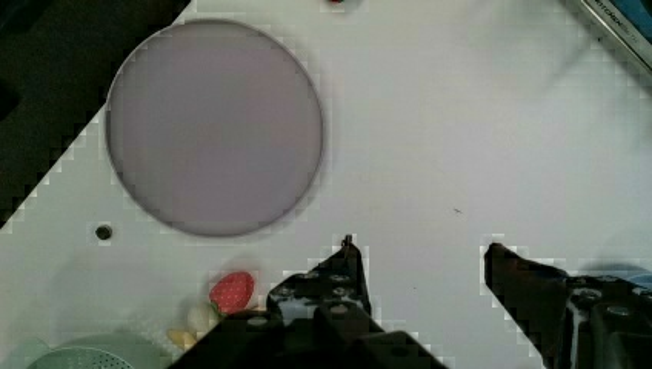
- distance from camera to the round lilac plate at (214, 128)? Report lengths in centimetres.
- 48.5 centimetres.
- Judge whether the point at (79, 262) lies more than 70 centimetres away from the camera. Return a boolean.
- False
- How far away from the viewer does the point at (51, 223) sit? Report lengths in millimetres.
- 492 millimetres.
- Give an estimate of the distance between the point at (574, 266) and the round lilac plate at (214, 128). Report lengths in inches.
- 15.7 inches.
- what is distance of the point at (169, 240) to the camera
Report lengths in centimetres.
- 49.8 centimetres.
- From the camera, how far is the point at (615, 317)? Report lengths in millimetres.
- 109 millimetres.
